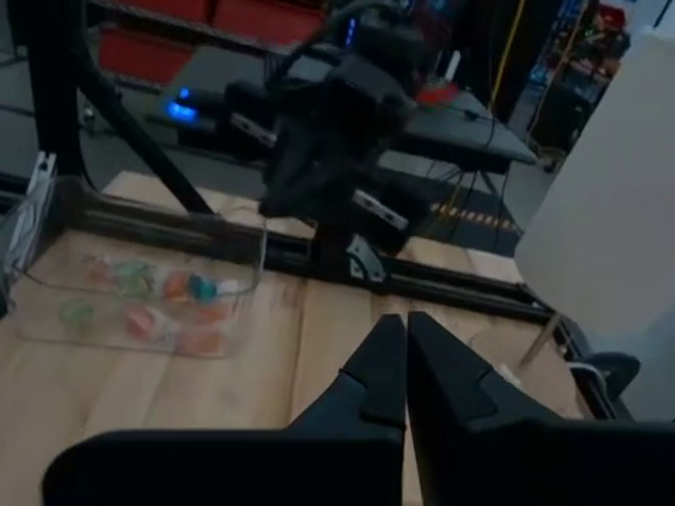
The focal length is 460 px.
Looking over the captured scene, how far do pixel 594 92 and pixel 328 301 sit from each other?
4.609m

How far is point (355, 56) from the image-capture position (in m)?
0.361

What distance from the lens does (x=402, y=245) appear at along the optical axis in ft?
1.222

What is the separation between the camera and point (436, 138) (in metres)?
1.008

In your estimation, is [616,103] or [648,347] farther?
[648,347]

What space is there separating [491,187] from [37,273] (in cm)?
302.0

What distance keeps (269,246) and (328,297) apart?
0.404 ft

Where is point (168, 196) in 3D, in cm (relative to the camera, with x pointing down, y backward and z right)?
(-9.4, -76.3, -27.9)

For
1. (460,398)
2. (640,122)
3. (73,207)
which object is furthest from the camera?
(73,207)

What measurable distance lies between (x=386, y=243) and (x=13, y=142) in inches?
113.99

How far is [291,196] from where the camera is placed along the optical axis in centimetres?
32.7

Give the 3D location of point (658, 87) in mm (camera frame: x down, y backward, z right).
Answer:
(-135, -365, 263)

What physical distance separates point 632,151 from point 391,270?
15.59 inches

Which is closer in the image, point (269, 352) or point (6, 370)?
point (6, 370)

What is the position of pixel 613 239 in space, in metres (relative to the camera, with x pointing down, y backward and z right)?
(-0.013, -0.433, 0.267)

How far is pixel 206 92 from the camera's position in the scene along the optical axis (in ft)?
3.206

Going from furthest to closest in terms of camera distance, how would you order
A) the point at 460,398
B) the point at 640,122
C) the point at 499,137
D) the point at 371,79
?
the point at 499,137 > the point at 640,122 > the point at 371,79 > the point at 460,398

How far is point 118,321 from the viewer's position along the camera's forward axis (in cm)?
51.9

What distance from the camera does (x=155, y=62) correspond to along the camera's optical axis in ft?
10.265

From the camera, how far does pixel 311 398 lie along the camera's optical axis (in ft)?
1.634

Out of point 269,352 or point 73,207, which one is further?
point 73,207

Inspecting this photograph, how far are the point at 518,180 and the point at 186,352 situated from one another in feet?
11.820

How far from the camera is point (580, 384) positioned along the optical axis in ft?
2.025
